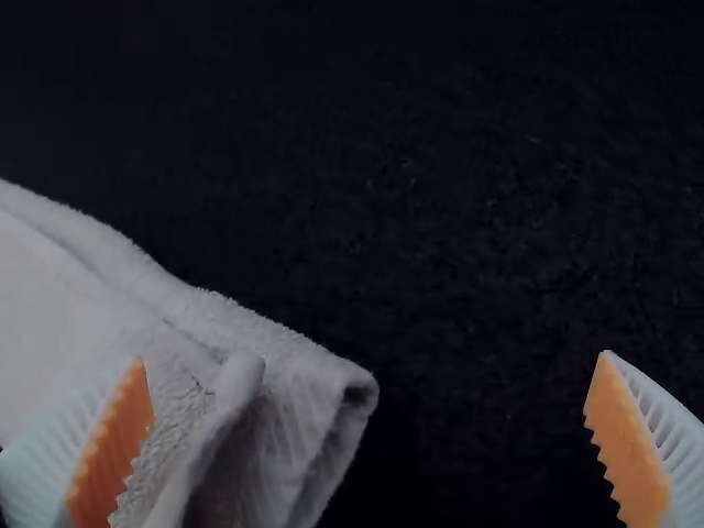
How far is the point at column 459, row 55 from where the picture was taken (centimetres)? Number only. 19.0
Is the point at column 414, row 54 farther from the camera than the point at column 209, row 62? No
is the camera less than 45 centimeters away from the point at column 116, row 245 Yes
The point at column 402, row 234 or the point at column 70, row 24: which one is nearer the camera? point at column 402, row 234
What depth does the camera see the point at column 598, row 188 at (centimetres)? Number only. 15.4
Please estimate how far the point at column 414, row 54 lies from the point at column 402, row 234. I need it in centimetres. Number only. 7.0
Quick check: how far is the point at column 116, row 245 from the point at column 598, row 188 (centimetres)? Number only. 15.9
